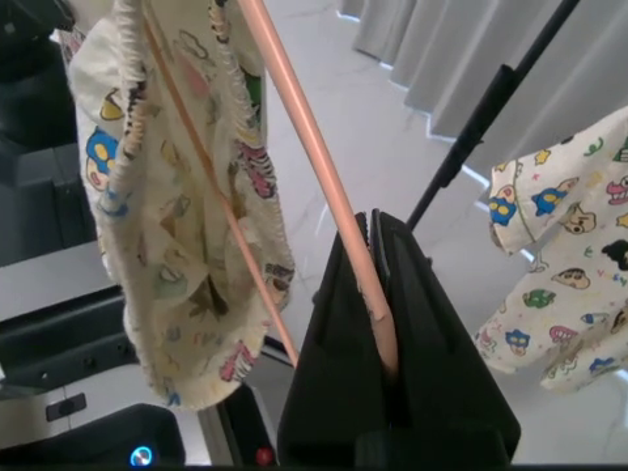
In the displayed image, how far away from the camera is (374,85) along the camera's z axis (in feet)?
5.836

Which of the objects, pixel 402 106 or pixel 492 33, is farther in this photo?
pixel 402 106

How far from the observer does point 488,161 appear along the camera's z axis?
1.521 metres

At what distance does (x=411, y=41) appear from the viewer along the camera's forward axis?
5.391 ft

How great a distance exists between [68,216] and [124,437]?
19.8 centimetres

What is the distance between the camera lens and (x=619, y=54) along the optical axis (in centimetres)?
104.1

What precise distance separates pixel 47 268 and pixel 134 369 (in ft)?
0.374

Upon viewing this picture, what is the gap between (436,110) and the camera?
1.659 meters

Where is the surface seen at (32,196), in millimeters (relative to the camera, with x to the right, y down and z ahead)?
(-255, -35, 393)

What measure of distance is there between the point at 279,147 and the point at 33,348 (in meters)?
1.204

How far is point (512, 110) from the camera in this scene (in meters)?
1.372

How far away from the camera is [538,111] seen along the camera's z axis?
51.44 inches

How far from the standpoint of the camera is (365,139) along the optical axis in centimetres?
159.4

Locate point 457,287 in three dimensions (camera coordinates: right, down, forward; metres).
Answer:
(0.452, 0.163, 1.315)

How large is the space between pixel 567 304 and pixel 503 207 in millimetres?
215

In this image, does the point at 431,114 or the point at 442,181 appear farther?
the point at 431,114

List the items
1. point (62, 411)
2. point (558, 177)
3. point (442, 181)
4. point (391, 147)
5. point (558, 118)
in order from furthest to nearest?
point (391, 147), point (558, 118), point (442, 181), point (558, 177), point (62, 411)

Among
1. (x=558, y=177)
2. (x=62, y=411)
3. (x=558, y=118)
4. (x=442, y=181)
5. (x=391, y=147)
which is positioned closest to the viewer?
(x=62, y=411)

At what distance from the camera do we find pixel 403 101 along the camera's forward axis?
1755 millimetres

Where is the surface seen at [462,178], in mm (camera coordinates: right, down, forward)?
(558, -214, 1567)

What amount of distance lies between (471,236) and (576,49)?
0.632 meters

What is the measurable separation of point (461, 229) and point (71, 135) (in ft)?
4.184

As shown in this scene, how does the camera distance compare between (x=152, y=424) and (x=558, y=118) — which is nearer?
(x=152, y=424)
